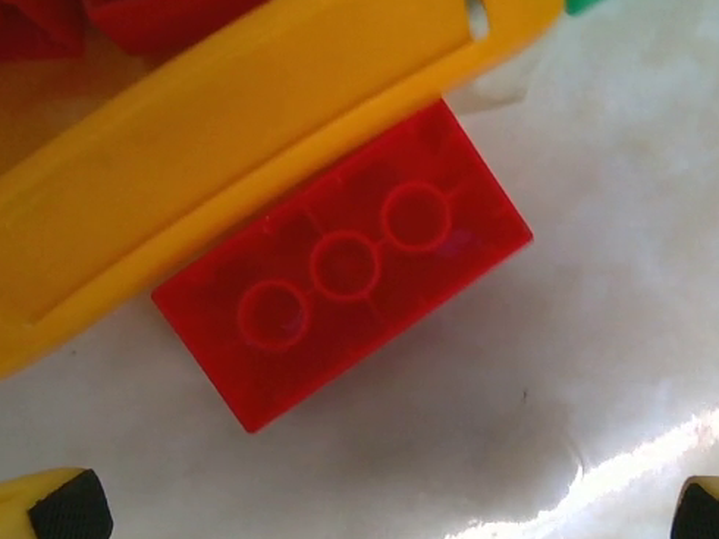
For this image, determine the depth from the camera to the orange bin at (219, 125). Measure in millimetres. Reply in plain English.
From the lens, the orange bin at (219, 125) is about 91 mm away.
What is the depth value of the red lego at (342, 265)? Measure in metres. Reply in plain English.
The camera sees the red lego at (342, 265) at a depth of 0.109 m.
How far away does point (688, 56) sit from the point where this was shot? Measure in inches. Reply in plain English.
Point (688, 56) sits 5.1 in from the camera.
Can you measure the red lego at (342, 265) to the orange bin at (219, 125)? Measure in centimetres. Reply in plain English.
The actual distance between the red lego at (342, 265) and the orange bin at (219, 125) is close to 3.3 cm.
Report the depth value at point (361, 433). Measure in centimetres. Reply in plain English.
Point (361, 433) sits 12.9 cm from the camera.
